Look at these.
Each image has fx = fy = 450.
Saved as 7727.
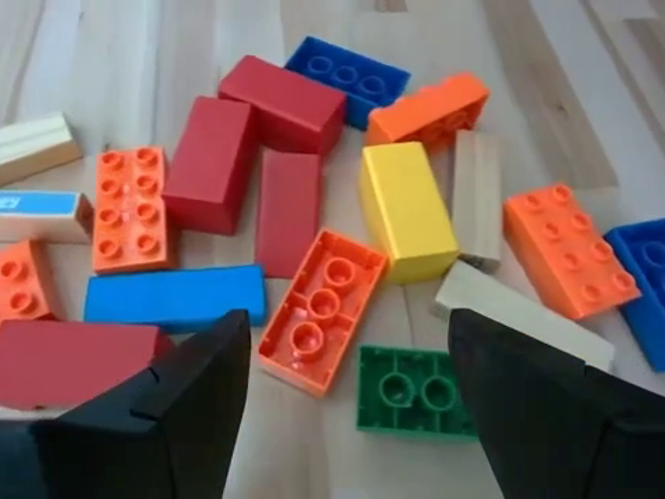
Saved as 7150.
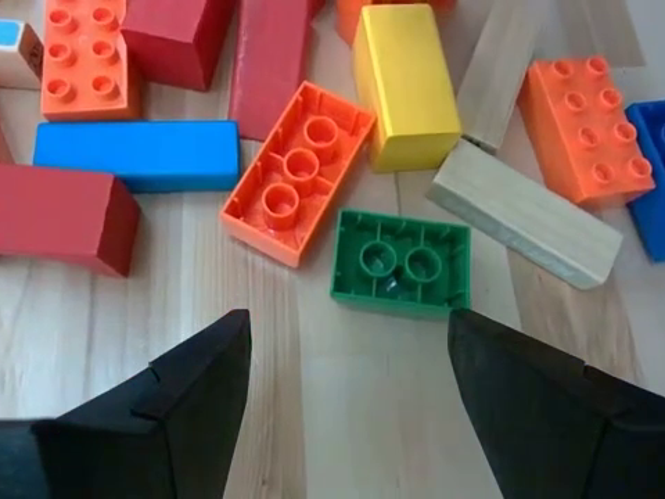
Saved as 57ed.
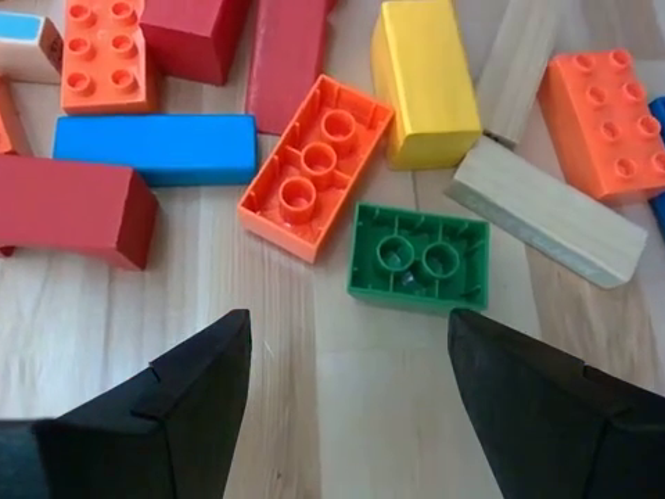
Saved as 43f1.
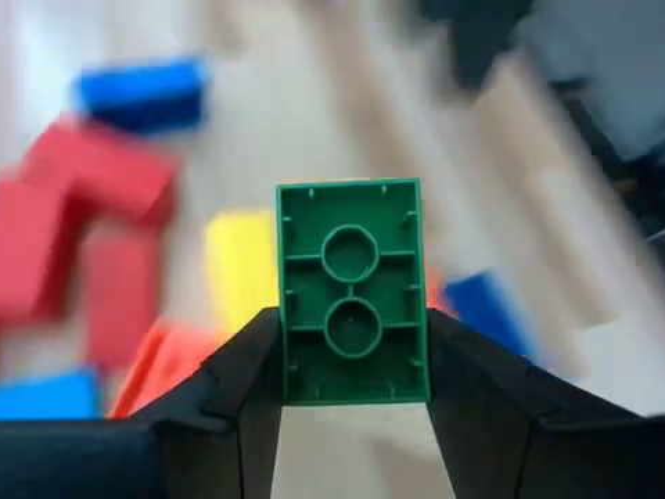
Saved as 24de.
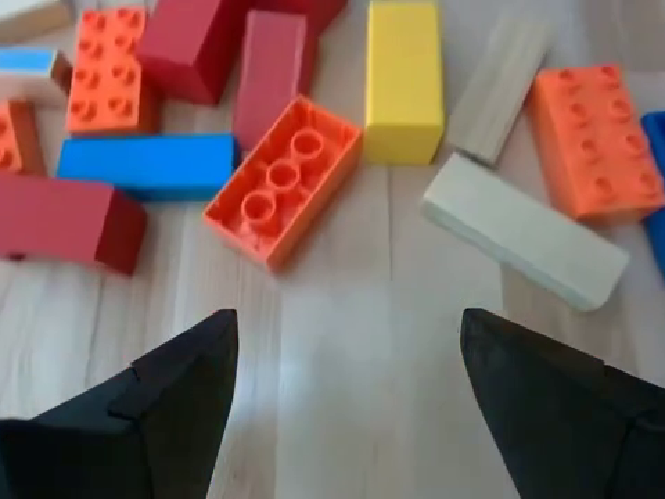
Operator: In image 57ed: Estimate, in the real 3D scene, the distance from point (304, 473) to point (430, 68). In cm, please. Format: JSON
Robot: {"result_cm": 15}
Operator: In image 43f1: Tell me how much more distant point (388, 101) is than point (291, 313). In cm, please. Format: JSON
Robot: {"result_cm": 21}
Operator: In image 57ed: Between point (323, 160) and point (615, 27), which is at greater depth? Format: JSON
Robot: {"result": "point (615, 27)"}
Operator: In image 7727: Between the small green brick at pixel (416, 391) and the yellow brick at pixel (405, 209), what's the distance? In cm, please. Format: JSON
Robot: {"result_cm": 8}
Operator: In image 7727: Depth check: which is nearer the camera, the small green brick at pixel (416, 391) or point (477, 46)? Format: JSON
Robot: {"result": "small green brick at pixel (416, 391)"}
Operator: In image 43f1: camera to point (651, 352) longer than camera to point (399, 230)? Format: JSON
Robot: {"result": true}
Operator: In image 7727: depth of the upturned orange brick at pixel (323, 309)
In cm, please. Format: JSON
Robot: {"result_cm": 19}
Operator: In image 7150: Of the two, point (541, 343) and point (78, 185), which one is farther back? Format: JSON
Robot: {"result": "point (78, 185)"}
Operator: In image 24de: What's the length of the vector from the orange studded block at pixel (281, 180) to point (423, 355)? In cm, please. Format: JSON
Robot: {"result_cm": 9}
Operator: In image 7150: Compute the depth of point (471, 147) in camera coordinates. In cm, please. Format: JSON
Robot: {"result_cm": 18}
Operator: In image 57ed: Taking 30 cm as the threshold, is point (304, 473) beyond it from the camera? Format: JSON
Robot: {"result": false}
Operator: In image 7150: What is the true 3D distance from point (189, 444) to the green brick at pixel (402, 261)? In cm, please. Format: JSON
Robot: {"result_cm": 11}
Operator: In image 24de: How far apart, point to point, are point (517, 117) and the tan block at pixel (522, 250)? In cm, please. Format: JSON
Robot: {"result_cm": 7}
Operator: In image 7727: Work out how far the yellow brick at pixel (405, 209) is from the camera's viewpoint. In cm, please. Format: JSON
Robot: {"result_cm": 20}
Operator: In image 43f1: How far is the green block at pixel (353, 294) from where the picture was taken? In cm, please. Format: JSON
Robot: {"result_cm": 10}
